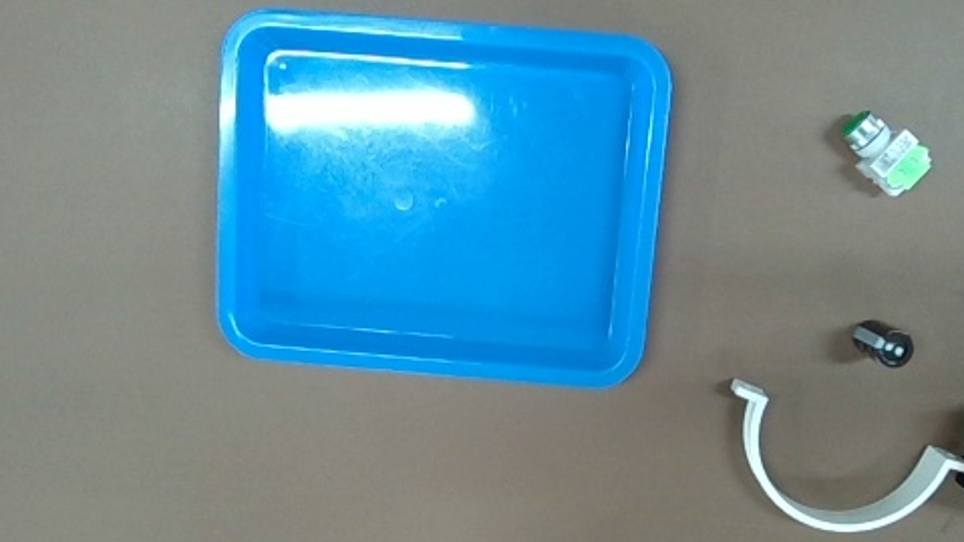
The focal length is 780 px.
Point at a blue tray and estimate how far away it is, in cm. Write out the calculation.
Position in the image: (439, 190)
Opposite edges: (221, 179), (656, 215)
Size in the image = √((656 − 221)² + (215 − 179)²) = 436 px
Real size ≈ 33.1 cm
Depth = focal length × real size / size in the image = 780 × 33.1 / 436 = 59.2 cm
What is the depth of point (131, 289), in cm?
63.4
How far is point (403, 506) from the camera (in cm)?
65.9
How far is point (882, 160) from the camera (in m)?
0.573
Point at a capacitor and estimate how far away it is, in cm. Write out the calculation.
Position in the image: (882, 341)
Opposite edges: (854, 328), (910, 356)
Size in the image = √((910 − 854)² + (356 − 328)²) = 63 px
Real size ≈ 4.5 cm
Depth = focal length × real size / size in the image = 780 × 4.5 / 63 = 55.7 cm
